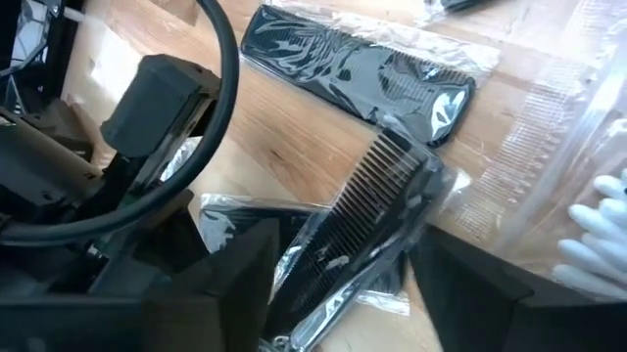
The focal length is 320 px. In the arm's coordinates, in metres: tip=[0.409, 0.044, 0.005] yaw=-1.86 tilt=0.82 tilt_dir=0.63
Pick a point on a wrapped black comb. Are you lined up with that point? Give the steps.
Wrapped black comb: at (377, 220)
Where the gripper would land if it went straight down: (362, 230)
Error right in the image ≈ 0.006 m
Error up in the image ≈ 0.004 m
Image right, in the arm's axes = (cos(yaw), sin(yaw)) = (cos(-1.86), sin(-1.86)) = (-0.285, -0.958)
Image up, in the arm's axes = (-sin(yaw), cos(yaw)) = (0.958, -0.285)
Move = error right × image right + error up × image up = 0.006 × (-0.285, -0.958) + 0.004 × (0.958, -0.285) = (0.002, -0.007) m
Target = tip + move = (0.409, 0.044) + (0.002, -0.007) = (0.411, 0.037) m
Distance to move = √(0.002² + (-0.007)²) = 0.007 m
Lined up (within 0.02 m)? 0.007 < 0.02, so yes
